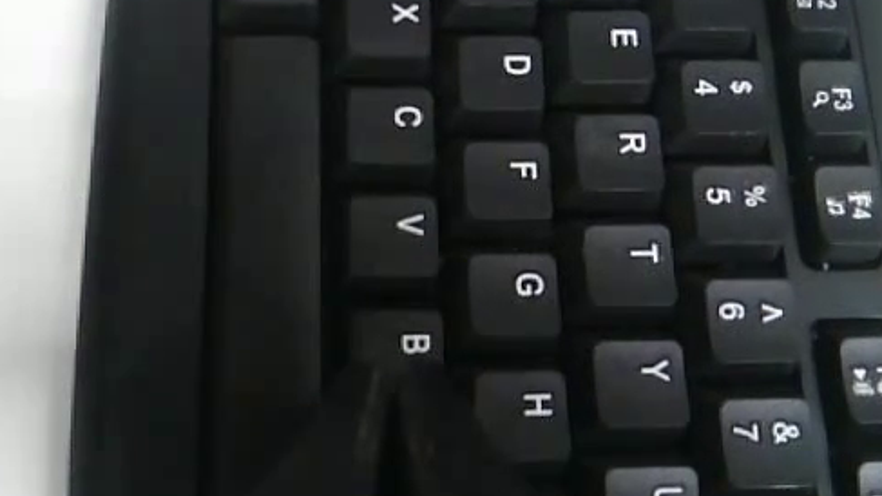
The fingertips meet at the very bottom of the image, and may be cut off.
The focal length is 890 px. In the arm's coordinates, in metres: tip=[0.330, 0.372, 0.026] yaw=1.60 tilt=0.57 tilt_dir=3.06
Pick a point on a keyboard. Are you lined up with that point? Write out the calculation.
Keyboard: pixel (538, 109)
Spot straight below the gripper: (380, 469)
Gap right in the image ~ 0.026 m
Gap up in the image ~ 0.059 m
Image right, in the arm's axes = (cos(yaw), sin(yaw)) = (cos(1.60), sin(1.60)) = (-0.029, 1.000)
Image up, in the arm's axes = (-sin(yaw), cos(yaw)) = (-1.000, -0.029)
Move = gap right * image right + gap up * image up = 0.026 * (-0.029, 1.000) + 0.059 * (-1.000, -0.029) = (-0.060, 0.024) m
New position = tip + move = (0.330, 0.372) + (-0.060, 0.024) = (0.270, 0.396) m
Length of the move = sqrt((-0.060)**2 + 0.024**2) = 0.065 m
Lined up (within 0.02 m)? 0.065 >= 0.02, so no
